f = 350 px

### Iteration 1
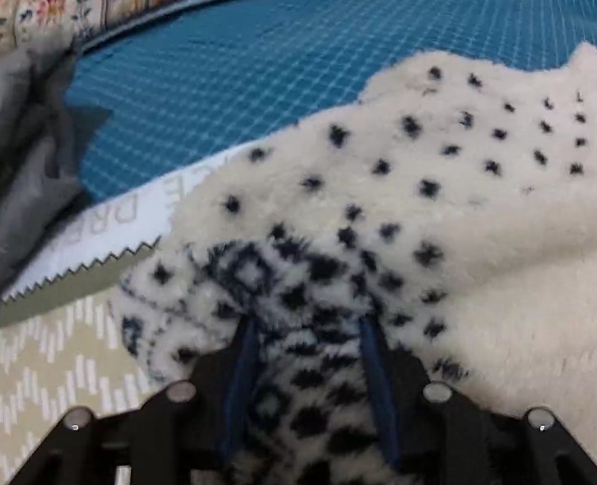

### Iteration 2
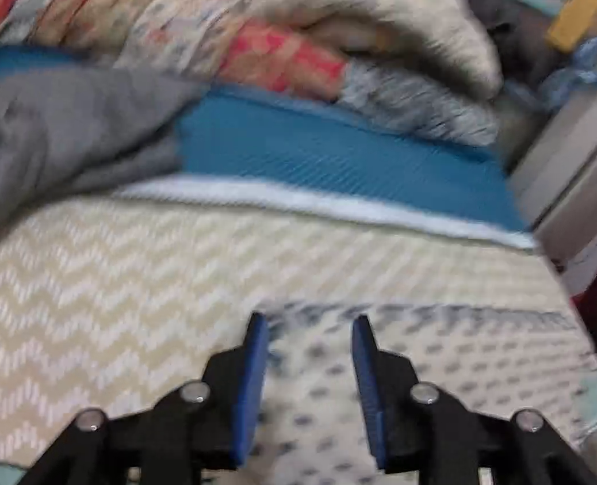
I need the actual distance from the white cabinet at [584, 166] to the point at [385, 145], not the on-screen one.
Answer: about 57.5 centimetres
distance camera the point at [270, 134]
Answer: about 56.8 centimetres
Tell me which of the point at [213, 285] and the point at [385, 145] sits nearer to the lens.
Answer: the point at [213, 285]
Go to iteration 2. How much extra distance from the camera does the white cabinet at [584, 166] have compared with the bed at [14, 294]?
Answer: about 47.5 centimetres
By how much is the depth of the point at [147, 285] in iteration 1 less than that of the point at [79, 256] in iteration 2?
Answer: 16.2 centimetres
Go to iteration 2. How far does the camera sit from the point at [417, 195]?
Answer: about 59.1 centimetres
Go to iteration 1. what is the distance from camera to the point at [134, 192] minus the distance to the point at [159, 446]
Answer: about 11.7 centimetres
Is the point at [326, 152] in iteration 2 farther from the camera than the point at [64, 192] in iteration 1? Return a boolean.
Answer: true
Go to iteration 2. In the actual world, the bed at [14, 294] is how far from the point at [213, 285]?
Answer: about 18.5 centimetres
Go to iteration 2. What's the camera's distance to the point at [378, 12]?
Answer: about 60.8 centimetres
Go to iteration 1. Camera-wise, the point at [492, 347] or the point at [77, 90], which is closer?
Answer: the point at [492, 347]
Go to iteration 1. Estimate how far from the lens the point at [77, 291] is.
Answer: about 14.7 centimetres
